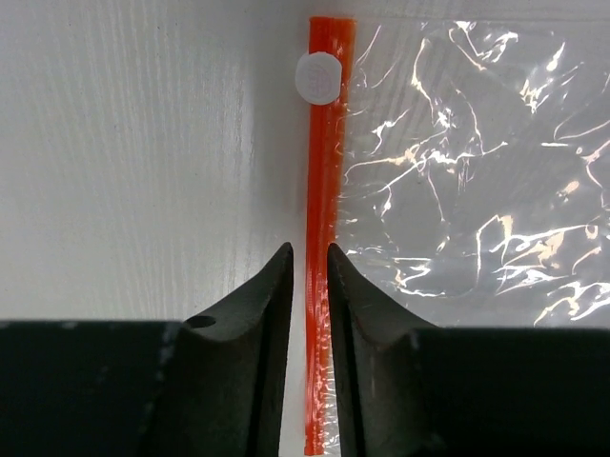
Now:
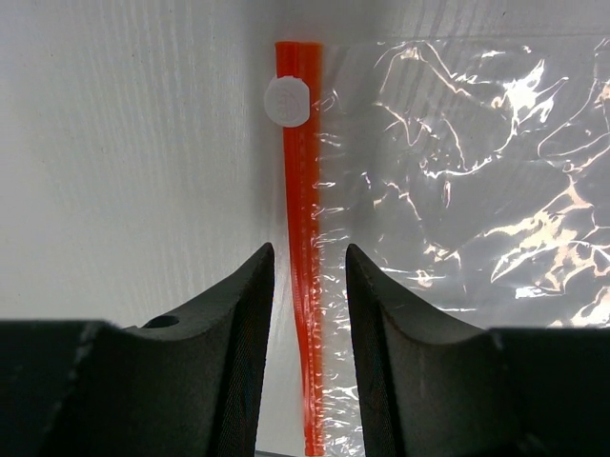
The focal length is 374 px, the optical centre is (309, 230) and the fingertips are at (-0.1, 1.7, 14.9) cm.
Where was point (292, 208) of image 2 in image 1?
[313, 192]
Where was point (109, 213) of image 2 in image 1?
[116, 199]
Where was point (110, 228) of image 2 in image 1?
[116, 214]
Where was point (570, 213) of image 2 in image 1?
[580, 195]
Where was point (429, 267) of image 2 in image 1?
[443, 250]
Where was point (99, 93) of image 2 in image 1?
[118, 67]
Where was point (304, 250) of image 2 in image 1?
[321, 239]
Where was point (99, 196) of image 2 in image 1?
[107, 180]
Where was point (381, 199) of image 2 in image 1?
[401, 182]
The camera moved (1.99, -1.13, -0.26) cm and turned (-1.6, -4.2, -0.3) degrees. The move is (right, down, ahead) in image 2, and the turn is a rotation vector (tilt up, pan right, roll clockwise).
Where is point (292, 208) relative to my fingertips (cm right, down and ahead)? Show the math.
Match in image 1: (313, 192)
Lens distortion: small
Corrected for the turn = (313, 192) rotated by (1.6, 4.2, 0.3) degrees = (341, 181)
Disparity in x = 341 - 292 = 49 px
Pixels from centre = 341 - 309 = 32 px
Depth = (focal length · move right - pixels from centre · move ahead) / disparity = (374 · 1.99 - 32 · (-0.26)) / 49 = (744.26 - (-8.32)) / 49 = 752.58 / 49 = 15.4 cm
Right of the camera = (x - centre x) · depth / focal length = (292 - 309) · 15.4 / 374 = -0.7 cm
Down from the camera = (y - centre y) · depth / focal length = (208 - 230) · 15.4 / 374 = -0.9 cm
From the fingertips = (right, down, depth) - fingertips = (-0.7, -0.9, 15.4) - (-0.1, 1.7, 14.9) = (-0.6, -2.6, 0.5) cm
Would closing now pinch that exact spot? no
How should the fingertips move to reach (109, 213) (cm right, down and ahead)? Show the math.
Match in image 1: (116, 199)
Lens distortion: small
Corrected for the turn = (116, 199) rotated by (1.6, 4.2, 0.3) degrees = (149, 189)
Disparity in x = 149 - 109 = 40 px
Pixels from centre = 149 - 309 = -160 px
Depth = (focal length · move right - pixels from centre · move ahead) / disparity = (374 · 1.99 - (-160) · (-0.26)) / 40 = (744.26 - 41.6) / 40 = 702.66 / 40 = 17.6 cm
Right of the camera = (x - centre x) · depth / focal length = (109 - 309) · 17.6 / 374 = -9.4 cm
Down from the camera = (y - centre y) · depth / focal length = (213 - 230) · 17.6 / 374 = -0.8 cm
From the fingertips = (right, down, depth) - fingertips = (-9.4, -0.8, 17.6) - (-0.1, 1.7, 14.9) = (-9.3, -2.5, 2.7) cm
Would closing now pinch that exact spot? no
